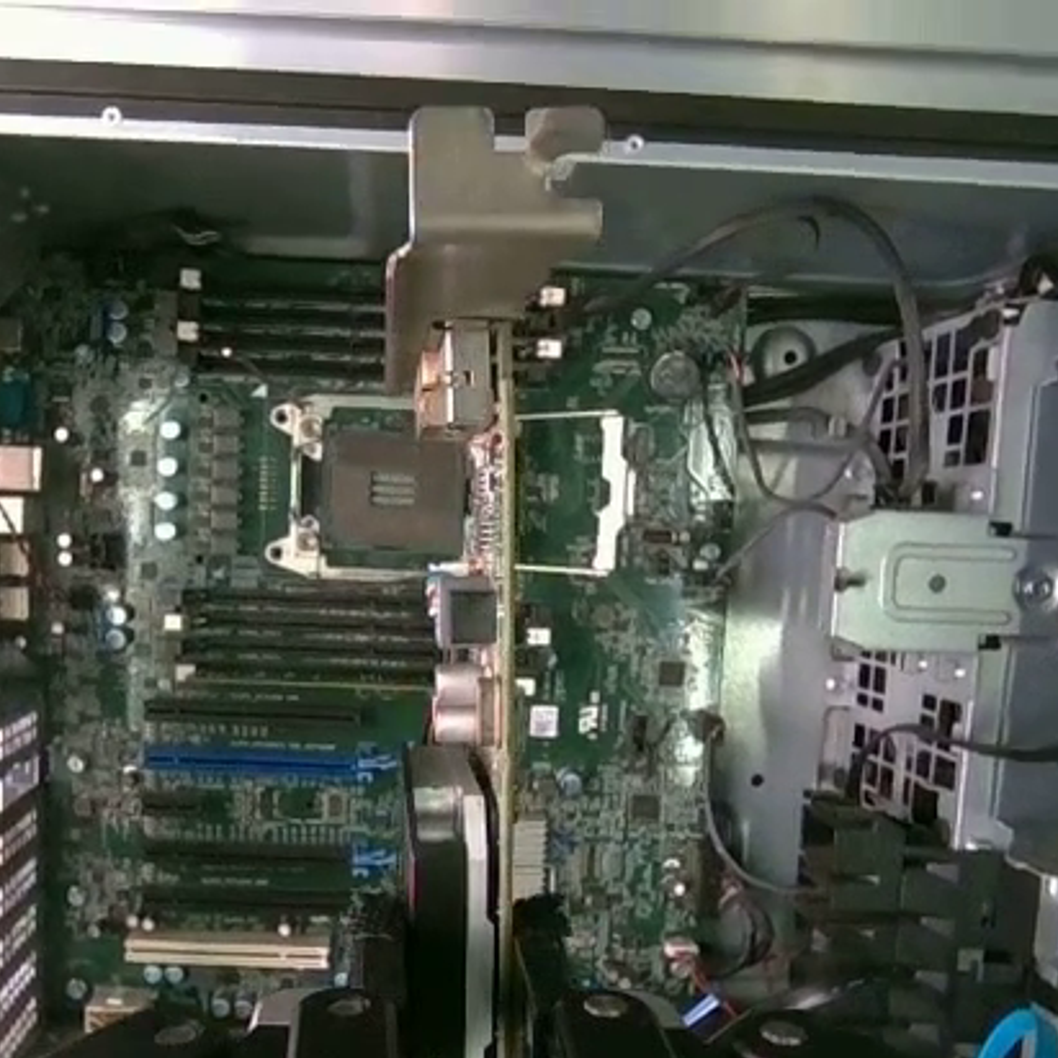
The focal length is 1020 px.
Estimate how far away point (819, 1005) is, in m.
0.37
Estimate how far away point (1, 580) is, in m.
0.41
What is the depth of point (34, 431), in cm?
41.5
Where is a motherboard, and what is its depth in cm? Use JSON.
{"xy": [256, 616], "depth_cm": 42.3}
